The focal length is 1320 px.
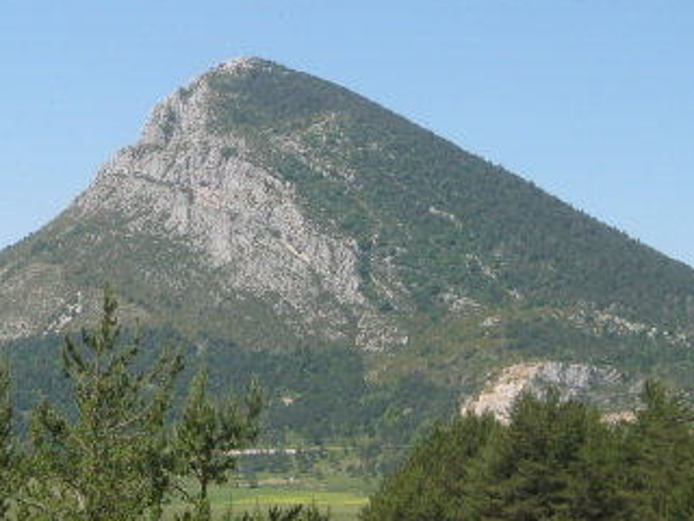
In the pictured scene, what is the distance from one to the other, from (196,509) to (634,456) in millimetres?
42895

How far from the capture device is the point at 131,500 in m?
21.2

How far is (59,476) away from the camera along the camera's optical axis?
21287mm

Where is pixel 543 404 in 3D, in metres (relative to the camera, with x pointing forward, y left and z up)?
(72.94, -10.39, -7.65)

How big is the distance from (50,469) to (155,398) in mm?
2640

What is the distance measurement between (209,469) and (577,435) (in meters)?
45.8

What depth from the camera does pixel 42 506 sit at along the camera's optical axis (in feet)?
68.1

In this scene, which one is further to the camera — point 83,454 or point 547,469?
point 547,469

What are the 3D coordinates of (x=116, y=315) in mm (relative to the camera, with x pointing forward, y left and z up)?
(23248, 4093, -988)

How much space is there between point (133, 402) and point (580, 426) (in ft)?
160

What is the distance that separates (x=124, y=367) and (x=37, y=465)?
220 centimetres

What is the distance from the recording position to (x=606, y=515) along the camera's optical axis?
6237 cm

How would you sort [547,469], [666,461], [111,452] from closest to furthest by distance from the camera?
[111,452] → [666,461] → [547,469]

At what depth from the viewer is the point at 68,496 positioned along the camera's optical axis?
20935 mm

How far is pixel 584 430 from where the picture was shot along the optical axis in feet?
225

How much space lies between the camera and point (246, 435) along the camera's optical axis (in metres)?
24.4

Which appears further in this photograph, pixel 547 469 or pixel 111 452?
pixel 547 469

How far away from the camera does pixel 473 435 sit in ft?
255

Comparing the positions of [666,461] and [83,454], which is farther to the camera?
[666,461]

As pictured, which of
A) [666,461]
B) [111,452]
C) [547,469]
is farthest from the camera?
[547,469]

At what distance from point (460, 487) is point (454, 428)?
39.2 ft

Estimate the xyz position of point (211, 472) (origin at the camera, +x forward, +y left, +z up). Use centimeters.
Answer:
(2419, 248, -382)

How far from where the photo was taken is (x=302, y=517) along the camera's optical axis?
84.3ft
